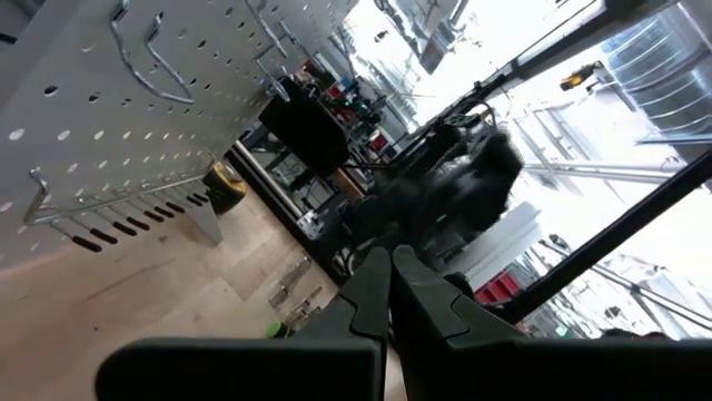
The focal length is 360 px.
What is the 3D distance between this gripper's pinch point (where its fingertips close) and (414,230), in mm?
432

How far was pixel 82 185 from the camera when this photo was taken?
22.7 centimetres

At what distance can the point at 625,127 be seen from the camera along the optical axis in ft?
8.957

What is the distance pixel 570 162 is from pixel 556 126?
0.405 m

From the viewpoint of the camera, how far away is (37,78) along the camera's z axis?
0.458 ft

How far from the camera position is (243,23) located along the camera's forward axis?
0.786ft

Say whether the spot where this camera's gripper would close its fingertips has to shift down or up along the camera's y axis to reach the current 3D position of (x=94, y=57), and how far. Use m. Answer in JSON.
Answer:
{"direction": "up", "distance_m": 0.082}

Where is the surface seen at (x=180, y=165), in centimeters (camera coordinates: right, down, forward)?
(-17.6, -3.8, 35.5)

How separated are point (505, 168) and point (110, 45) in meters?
0.478

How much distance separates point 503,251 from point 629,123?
2066 millimetres

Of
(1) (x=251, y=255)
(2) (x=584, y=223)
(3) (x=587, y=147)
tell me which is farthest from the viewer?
(2) (x=584, y=223)

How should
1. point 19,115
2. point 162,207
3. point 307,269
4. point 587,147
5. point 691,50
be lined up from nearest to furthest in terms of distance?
point 19,115
point 162,207
point 307,269
point 691,50
point 587,147

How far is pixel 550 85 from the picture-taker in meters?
3.178

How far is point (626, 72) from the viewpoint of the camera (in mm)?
2005

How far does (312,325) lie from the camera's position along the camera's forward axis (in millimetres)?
62

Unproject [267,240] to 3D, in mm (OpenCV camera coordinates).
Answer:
(-160, 64, 634)

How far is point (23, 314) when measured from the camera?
0.231 m

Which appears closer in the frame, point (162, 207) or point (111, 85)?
point (111, 85)

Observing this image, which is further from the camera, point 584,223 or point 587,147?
point 584,223

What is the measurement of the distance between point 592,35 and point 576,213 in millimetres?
2685

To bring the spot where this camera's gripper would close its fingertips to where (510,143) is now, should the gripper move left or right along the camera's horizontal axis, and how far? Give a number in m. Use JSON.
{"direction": "right", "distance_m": 0.212}

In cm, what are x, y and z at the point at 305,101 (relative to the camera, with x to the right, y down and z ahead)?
(-6.2, -11.9, 42.1)

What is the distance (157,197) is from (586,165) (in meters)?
3.884

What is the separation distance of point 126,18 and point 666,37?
238.2 centimetres

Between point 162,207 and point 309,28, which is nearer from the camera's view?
point 162,207

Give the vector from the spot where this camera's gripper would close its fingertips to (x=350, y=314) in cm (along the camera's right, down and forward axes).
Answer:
(-1.1, 0.1, -4.4)

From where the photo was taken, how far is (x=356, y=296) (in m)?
0.073
